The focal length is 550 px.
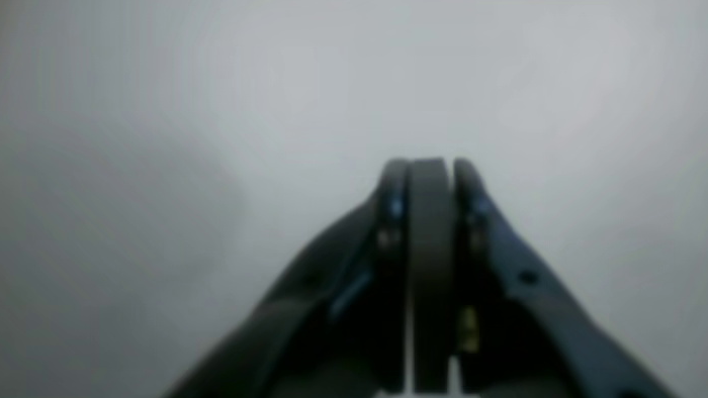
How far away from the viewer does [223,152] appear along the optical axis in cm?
17.0

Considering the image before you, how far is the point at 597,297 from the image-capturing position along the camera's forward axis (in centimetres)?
14.7

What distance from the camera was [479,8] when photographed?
16.2 centimetres

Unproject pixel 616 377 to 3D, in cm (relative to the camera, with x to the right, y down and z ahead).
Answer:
(3.1, 2.1, 6.1)

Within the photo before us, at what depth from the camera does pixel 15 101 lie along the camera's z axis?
18.3 cm

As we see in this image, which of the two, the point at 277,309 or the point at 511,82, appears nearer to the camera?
the point at 277,309

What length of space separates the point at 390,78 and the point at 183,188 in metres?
0.070

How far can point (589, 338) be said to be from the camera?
6.7cm

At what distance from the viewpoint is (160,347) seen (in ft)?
0.551

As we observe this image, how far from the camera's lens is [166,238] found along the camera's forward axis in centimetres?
17.1

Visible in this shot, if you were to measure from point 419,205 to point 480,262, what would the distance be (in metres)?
0.020

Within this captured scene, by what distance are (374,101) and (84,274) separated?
100 millimetres

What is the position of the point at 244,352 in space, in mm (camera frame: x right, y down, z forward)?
(-14, 20, 72)

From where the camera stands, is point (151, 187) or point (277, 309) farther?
point (151, 187)

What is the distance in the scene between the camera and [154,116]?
17.5cm

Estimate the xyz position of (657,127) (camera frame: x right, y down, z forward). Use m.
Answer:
(0.087, -0.021, 0.149)

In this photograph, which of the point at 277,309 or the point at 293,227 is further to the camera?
the point at 293,227

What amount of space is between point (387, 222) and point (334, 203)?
6.7 cm

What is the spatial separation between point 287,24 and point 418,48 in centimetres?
4.0

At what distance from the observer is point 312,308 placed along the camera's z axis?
0.078 meters

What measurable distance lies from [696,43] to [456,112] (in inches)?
2.85
